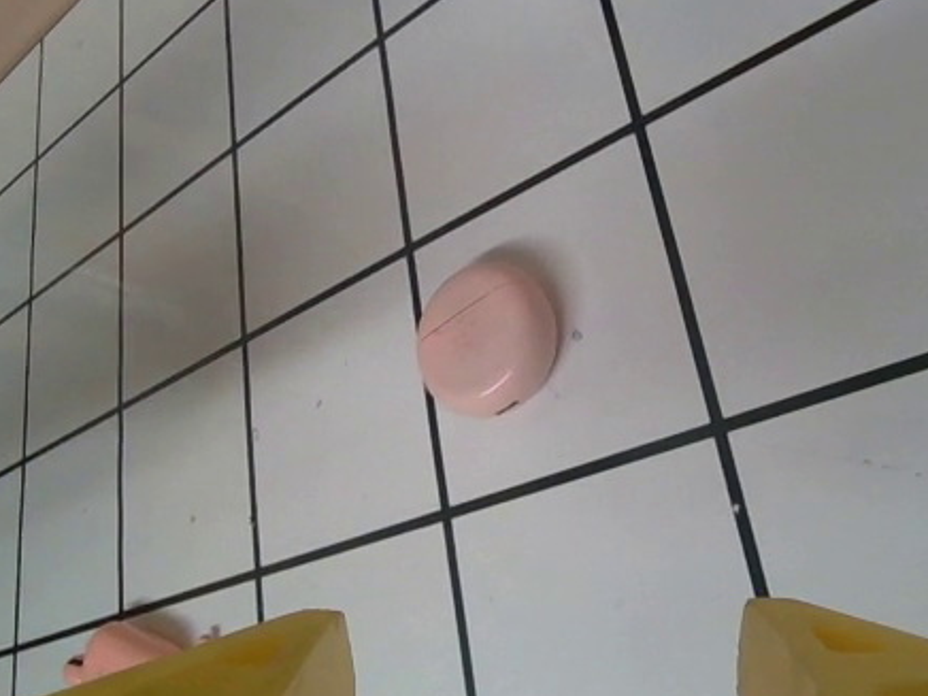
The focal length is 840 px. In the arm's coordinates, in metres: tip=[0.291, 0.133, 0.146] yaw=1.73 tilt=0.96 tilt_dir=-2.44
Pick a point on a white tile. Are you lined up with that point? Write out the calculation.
White tile: at (875, 209)
Going straight down, the gripper lands at: (882, 625)
Offset right in the picture ≈ 0.013 m
Offset up in the picture ≈ 0.101 m
Picture right, in the arm's axes = (cos(yaw), sin(yaw)) = (cos(1.73), sin(1.73)) = (-0.159, 0.987)
Picture up, in the arm's axes = (-sin(yaw), cos(yaw)) = (-0.987, -0.159)
Move = offset right * picture right + offset up * picture up = 0.013 * (-0.159, 0.987) + 0.101 * (-0.987, -0.159) = (-0.102, -0.003) m
Goal = tip + move = (0.291, 0.133) + (-0.102, -0.003) = (0.189, 0.130) m
Length of the move = sqrt((-0.102)^2 + (-0.003)^2) = 0.102 m
Lined up (within 0.02 m)? 0.102 >= 0.02, so no
